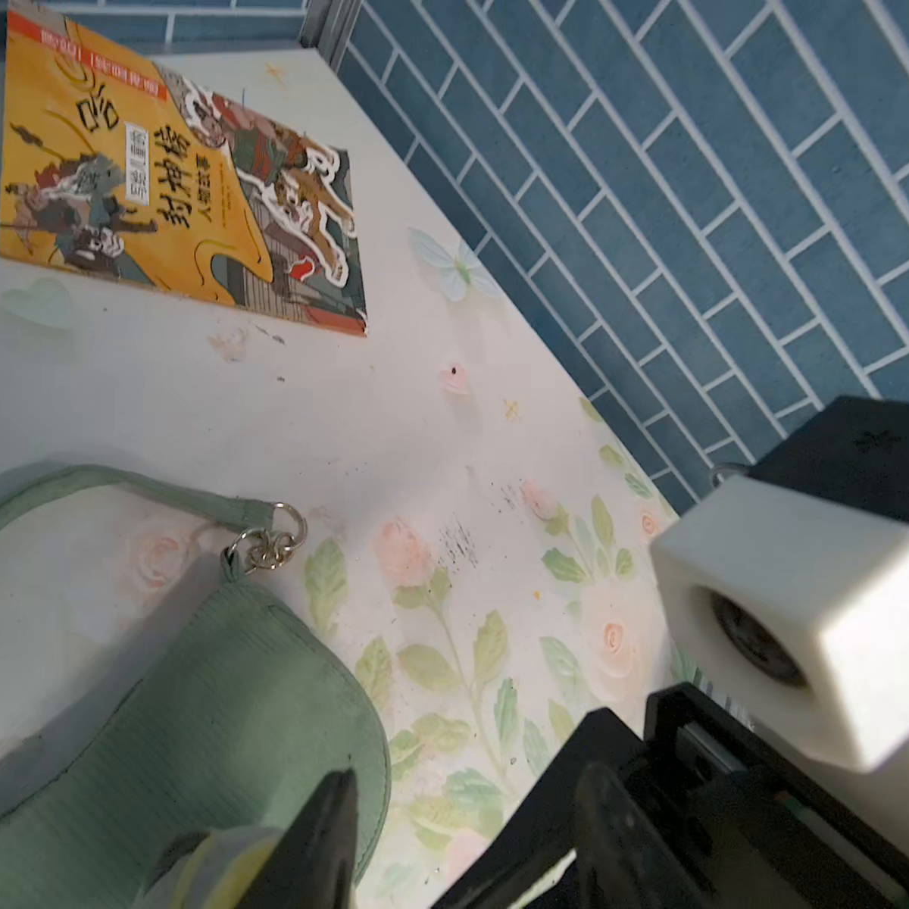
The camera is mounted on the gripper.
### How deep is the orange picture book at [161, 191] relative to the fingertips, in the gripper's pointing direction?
About 13.0 inches, forward only.

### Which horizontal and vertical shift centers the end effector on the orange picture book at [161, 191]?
The move is 8.1 inches left and 3.9 inches up.

